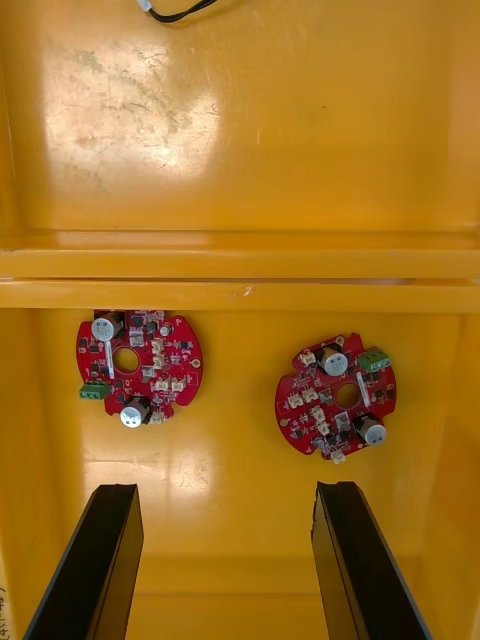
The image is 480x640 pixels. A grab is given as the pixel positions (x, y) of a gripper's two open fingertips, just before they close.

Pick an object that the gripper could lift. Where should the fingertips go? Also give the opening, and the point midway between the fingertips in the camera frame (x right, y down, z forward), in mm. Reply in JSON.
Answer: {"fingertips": [[268, 401], [391, 406]], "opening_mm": 90, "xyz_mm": [72, 68, 285]}

